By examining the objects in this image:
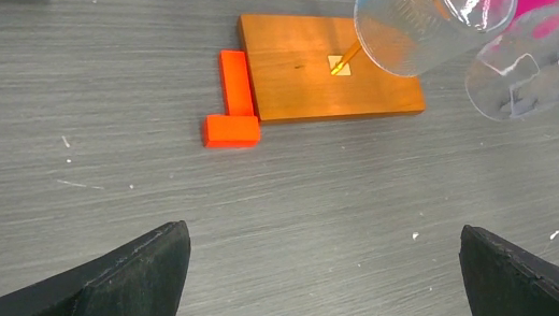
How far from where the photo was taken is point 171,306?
0.135m

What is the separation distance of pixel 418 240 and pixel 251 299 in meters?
0.207

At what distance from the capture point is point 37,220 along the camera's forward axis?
0.406 m

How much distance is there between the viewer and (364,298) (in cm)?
48.0

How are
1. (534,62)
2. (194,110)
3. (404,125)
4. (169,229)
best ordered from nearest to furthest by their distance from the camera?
(169,229) → (534,62) → (194,110) → (404,125)

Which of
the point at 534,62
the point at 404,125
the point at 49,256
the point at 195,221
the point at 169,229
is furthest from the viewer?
the point at 404,125

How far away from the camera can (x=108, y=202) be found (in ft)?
1.403

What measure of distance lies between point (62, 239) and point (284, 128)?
23.3cm

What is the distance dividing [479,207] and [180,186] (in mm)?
366

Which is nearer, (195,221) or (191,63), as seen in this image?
(195,221)

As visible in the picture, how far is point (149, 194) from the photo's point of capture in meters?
0.441

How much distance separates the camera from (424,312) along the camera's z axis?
497mm

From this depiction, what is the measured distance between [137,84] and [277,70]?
141mm

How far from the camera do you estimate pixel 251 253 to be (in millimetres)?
455

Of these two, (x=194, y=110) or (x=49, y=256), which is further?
(x=194, y=110)

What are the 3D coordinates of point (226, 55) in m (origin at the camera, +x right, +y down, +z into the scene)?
(-0.053, -0.106, 0.492)

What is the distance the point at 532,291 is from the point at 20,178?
419 millimetres

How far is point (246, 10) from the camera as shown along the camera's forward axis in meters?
0.530

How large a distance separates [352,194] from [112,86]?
0.264 meters

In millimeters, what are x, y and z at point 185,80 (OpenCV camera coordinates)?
(-93, -78, 484)

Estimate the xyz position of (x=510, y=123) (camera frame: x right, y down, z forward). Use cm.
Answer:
(32.4, -5.0, 62.3)

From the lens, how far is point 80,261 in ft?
1.338
